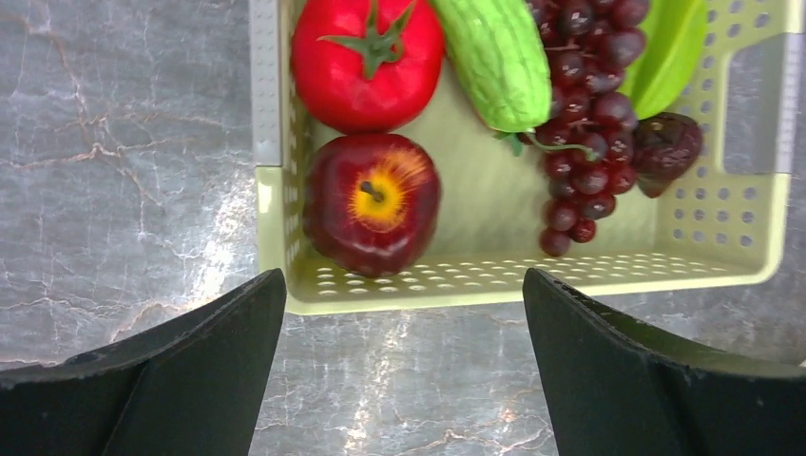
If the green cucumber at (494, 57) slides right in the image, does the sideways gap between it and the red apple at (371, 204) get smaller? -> No.
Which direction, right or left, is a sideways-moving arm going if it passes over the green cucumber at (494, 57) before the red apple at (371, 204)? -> Left.
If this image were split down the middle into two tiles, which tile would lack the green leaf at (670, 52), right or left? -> Left.
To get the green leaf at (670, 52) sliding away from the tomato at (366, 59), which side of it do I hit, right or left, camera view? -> Left.
